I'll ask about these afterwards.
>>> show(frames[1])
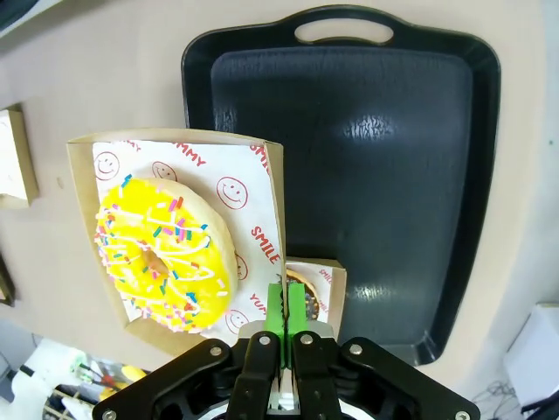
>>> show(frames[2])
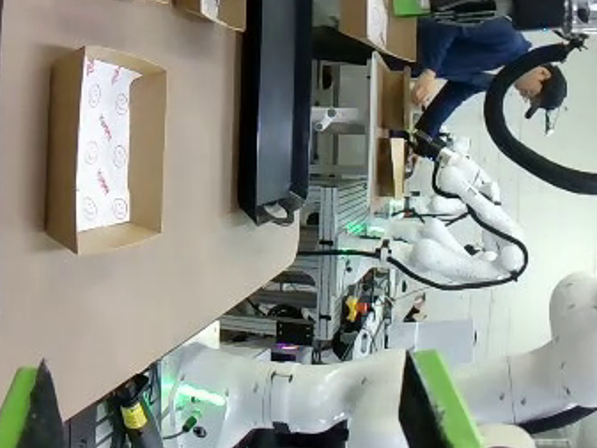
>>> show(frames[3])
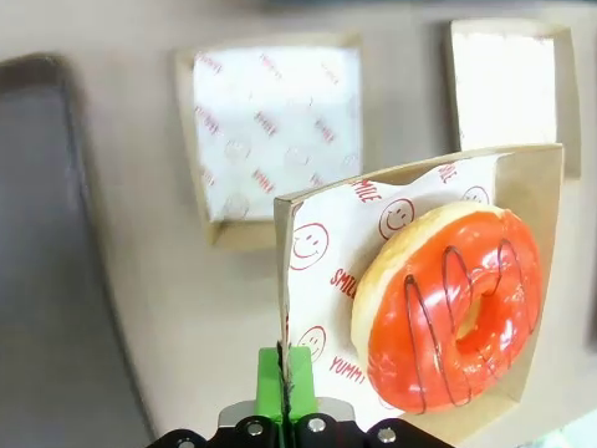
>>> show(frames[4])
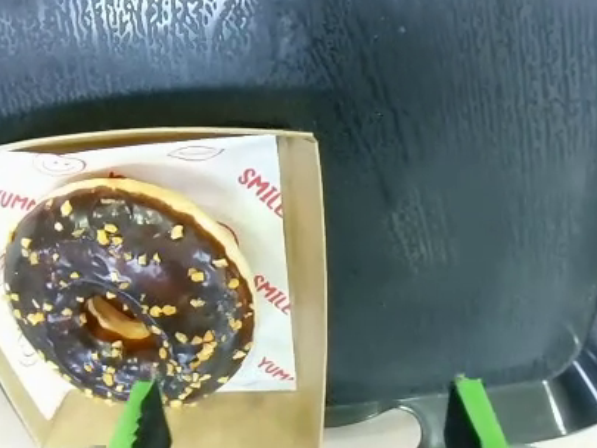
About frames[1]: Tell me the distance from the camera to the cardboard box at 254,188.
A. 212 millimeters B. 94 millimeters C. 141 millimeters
C
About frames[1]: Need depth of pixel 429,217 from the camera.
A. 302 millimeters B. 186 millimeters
A
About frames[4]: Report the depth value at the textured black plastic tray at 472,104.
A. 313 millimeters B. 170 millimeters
B
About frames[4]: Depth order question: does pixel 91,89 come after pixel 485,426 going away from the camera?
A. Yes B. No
A
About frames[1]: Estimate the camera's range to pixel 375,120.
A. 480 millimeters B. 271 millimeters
B
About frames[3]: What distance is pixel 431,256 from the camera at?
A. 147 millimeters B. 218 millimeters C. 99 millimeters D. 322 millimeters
A
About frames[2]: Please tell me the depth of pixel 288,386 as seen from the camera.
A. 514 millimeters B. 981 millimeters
B
